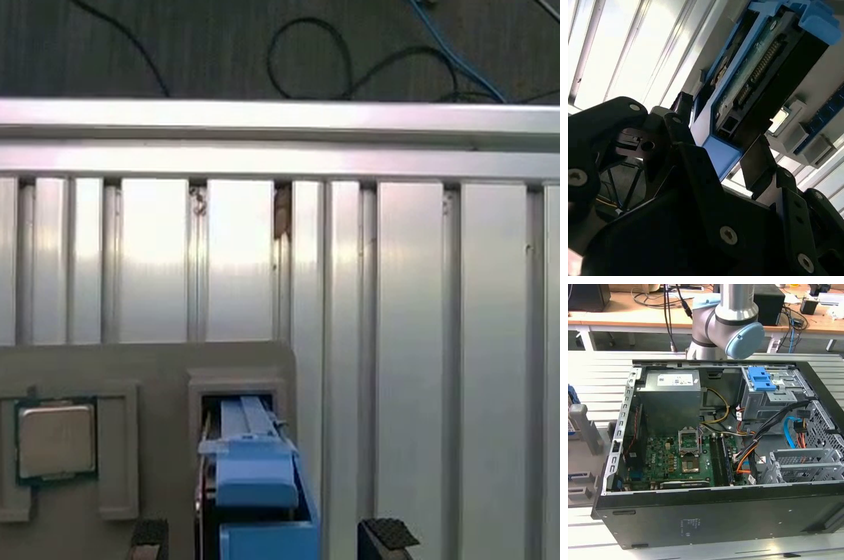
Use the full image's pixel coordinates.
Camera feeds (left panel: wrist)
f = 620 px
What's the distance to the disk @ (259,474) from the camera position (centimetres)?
12.4

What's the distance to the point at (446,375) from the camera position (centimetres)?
29.7

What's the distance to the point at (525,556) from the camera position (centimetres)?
29.3

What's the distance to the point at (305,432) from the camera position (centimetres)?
28.4

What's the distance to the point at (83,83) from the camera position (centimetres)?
112.5

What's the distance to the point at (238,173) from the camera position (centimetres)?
29.0

